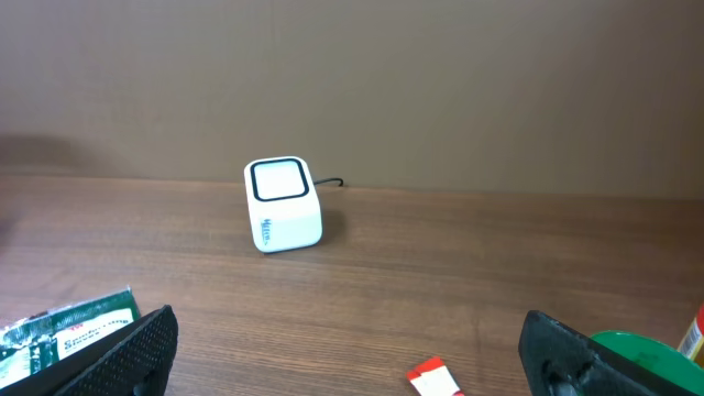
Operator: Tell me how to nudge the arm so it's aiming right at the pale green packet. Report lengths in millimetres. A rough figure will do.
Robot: Left 271 millimetres; down 177 millimetres
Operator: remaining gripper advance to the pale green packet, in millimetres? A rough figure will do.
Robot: About 167 millimetres
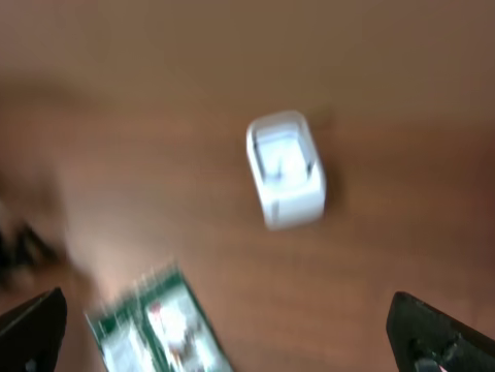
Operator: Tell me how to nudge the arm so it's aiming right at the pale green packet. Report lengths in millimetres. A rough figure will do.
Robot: Left 97 millimetres; down 282 millimetres
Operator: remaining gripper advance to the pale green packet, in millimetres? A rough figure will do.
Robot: About 239 millimetres
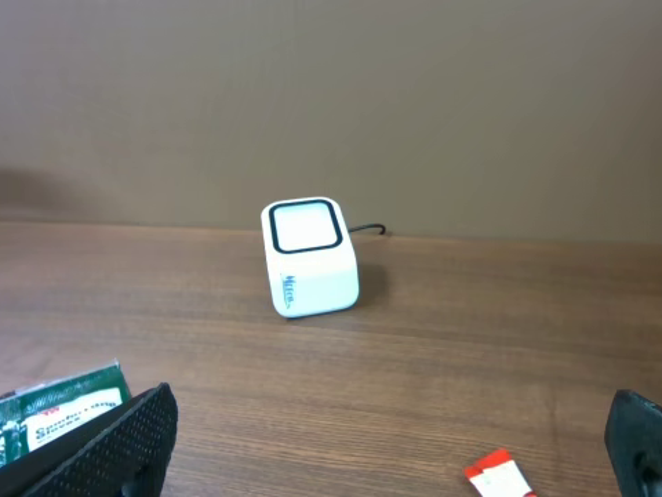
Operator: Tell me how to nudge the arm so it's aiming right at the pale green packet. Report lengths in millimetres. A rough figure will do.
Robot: Left 274 millimetres; down 178 millimetres
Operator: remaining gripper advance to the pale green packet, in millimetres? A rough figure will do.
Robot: About 167 millimetres
